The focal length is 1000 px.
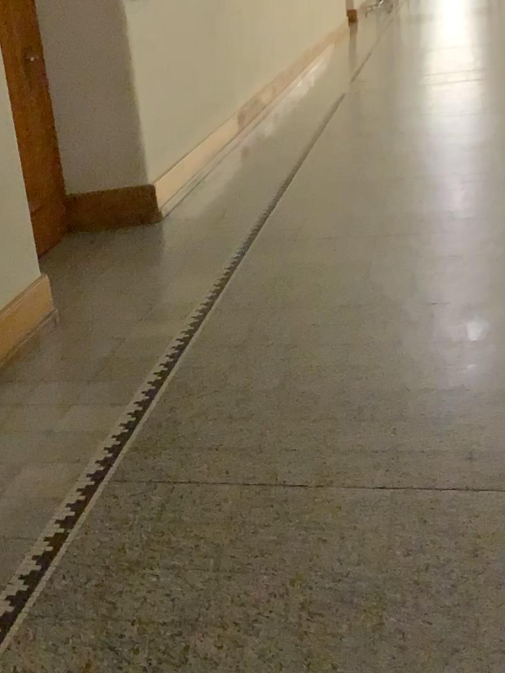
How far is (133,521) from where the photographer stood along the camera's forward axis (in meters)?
2.65

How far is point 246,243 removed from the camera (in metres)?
4.97

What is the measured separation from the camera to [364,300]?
13.2 ft

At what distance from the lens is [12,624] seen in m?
2.28

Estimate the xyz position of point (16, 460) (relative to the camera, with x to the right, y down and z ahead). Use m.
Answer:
(-0.72, 0.38, 3.02)

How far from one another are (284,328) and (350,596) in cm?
167

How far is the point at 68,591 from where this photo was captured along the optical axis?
238 cm

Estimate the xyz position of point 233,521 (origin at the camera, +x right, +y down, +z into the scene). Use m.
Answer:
(-0.05, 0.47, 2.61)

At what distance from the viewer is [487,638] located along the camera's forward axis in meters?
2.10

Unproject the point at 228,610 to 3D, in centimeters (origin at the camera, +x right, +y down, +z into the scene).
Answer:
(-6, 61, 227)

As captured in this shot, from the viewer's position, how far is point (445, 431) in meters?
2.94

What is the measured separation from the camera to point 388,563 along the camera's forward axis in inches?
93.6

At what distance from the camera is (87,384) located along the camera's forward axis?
11.5 ft
